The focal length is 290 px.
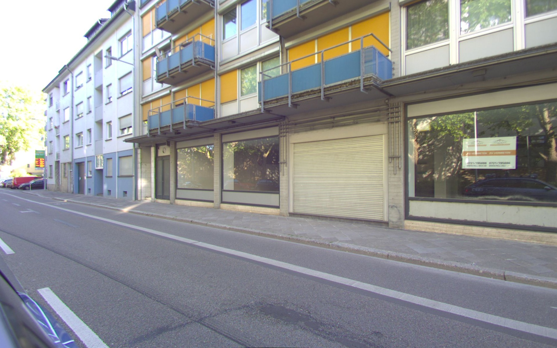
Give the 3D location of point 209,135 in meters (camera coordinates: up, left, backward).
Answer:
(1.74, 3.05, -13.69)

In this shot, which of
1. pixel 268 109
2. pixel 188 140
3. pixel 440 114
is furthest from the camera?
pixel 188 140

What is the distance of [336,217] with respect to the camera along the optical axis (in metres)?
9.15

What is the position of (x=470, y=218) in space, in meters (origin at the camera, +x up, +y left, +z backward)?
(-1.05, -4.67, -6.87)

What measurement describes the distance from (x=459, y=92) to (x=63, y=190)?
36832 millimetres

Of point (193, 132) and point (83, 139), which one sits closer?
point (193, 132)

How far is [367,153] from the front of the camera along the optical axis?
857cm

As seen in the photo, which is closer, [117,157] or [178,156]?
[178,156]

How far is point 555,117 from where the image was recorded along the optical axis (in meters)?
7.78

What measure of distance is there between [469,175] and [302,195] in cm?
1345

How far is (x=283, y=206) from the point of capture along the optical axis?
1049 cm

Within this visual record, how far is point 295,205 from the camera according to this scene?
10312 mm

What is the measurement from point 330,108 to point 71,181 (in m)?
31.6

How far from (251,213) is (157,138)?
25.4 feet

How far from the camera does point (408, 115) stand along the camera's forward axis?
7742 mm

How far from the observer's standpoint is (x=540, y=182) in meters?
16.3

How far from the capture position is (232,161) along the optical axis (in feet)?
44.7

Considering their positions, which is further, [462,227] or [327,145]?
[327,145]

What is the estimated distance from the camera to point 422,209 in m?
7.56

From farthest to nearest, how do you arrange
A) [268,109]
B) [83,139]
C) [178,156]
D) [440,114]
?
[83,139] > [178,156] > [268,109] > [440,114]

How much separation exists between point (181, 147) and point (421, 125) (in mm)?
11677

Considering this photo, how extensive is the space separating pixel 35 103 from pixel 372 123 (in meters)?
95.5

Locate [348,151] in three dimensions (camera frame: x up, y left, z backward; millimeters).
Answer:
(638, -2313, -8962)
